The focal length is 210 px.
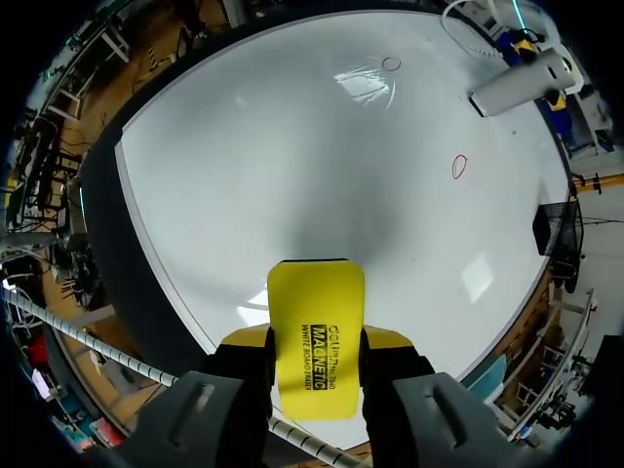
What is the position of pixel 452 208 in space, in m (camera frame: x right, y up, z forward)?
(0.149, 0.034, 0.189)

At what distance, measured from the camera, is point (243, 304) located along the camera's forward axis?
0.585 ft

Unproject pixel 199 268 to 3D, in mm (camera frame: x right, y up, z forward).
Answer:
(-115, -29, 176)

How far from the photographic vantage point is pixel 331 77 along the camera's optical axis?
18.0 centimetres

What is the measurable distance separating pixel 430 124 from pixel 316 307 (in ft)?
0.763

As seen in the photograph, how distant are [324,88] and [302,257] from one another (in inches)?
7.16

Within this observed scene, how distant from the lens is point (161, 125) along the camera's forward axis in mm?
170

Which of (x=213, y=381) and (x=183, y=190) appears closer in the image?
(x=213, y=381)

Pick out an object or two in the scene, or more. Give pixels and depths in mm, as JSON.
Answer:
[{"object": "eraser", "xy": [314, 336], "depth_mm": 91}]

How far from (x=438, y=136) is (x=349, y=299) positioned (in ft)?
0.709

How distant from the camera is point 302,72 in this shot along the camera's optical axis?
179 mm

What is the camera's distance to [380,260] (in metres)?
0.185

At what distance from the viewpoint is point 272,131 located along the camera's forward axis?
0.178 meters

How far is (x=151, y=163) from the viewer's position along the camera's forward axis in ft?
0.560

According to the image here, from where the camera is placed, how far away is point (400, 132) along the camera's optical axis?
185 mm

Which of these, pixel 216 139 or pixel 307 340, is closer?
pixel 307 340

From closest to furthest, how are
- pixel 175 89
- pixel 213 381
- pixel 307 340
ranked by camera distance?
pixel 213 381
pixel 307 340
pixel 175 89

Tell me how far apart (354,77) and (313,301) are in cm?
23.8
